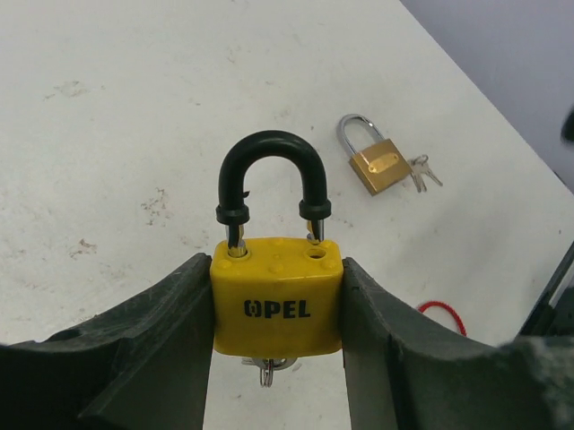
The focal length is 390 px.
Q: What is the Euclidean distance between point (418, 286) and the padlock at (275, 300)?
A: roughly 34 centimeters
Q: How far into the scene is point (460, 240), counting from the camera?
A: roughly 47 centimeters
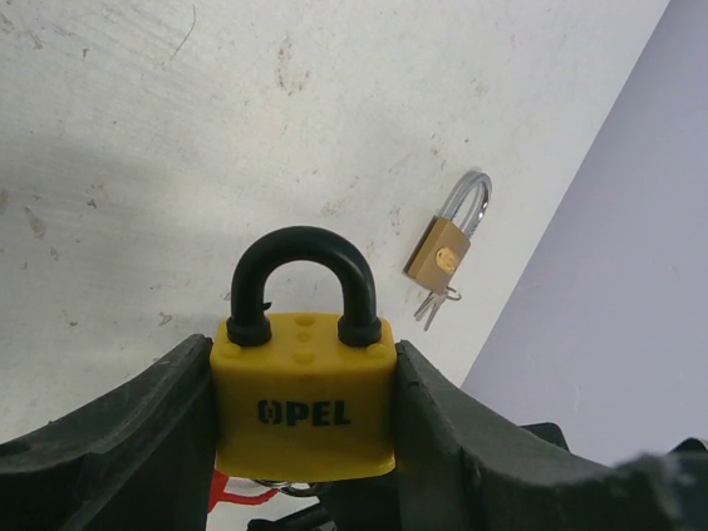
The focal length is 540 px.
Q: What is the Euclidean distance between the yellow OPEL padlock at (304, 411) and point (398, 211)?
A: roughly 26 centimeters
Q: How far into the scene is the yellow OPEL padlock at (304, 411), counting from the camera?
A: roughly 12 centimeters
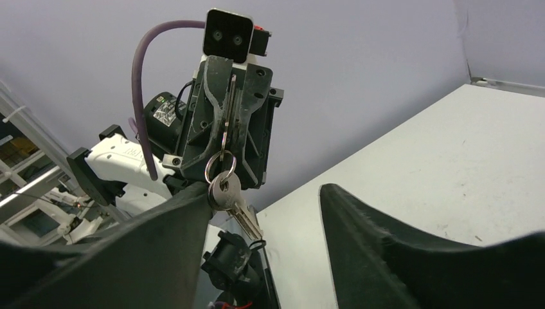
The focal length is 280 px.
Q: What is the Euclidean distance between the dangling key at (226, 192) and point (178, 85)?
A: roughly 59 centimeters
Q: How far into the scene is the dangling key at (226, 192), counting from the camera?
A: roughly 15 centimeters
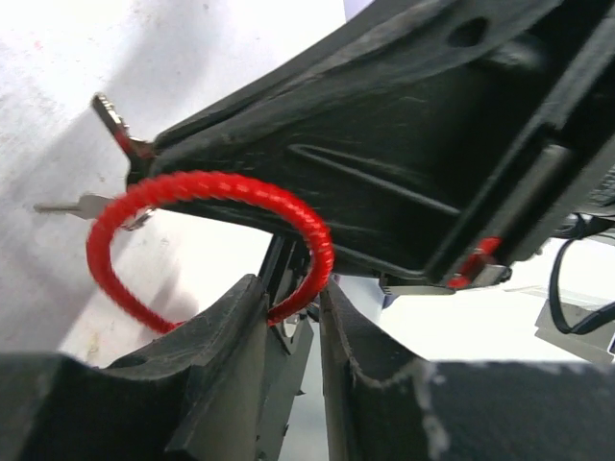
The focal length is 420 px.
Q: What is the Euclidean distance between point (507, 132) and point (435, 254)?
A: roughly 4 centimeters
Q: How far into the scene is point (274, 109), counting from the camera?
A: roughly 10 centimeters
